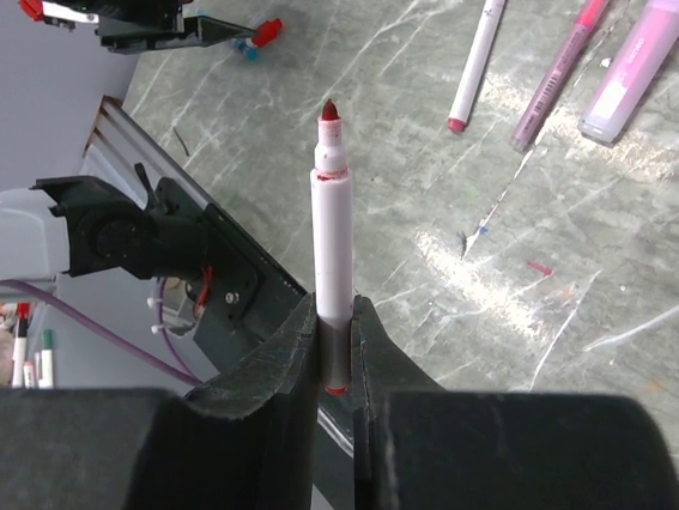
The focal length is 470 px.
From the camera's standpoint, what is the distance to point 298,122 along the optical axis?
42.8 cm

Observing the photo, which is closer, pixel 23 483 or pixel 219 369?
pixel 23 483

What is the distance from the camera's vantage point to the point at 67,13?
1.302ft

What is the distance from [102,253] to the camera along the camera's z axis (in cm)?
38.7

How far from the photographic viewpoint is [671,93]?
0.839 ft

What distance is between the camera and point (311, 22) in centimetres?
42.2

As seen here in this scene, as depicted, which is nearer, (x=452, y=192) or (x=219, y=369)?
(x=452, y=192)

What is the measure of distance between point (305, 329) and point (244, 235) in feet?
1.203

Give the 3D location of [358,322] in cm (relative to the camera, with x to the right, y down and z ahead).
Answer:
(0.5, 1.6, 11.5)

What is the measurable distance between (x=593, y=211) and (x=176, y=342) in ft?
1.405

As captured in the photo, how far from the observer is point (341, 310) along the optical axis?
119 mm

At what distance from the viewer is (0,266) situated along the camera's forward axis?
347mm

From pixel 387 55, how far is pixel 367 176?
0.321 feet

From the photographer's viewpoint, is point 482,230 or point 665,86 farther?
point 482,230

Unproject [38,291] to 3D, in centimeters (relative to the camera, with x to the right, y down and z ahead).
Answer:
(-25.3, 3.1, 40.1)

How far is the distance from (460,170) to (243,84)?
25.9 centimetres

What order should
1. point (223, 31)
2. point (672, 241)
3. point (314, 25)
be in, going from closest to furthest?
1. point (672, 241)
2. point (223, 31)
3. point (314, 25)

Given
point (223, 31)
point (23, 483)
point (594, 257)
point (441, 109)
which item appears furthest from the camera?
point (223, 31)

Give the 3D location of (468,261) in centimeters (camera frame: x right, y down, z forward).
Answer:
(9.0, 0.5, 32.5)

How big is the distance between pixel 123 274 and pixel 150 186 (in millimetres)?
131

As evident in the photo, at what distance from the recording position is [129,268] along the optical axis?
1.357ft

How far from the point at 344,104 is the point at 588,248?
0.225 meters

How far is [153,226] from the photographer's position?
42.9cm
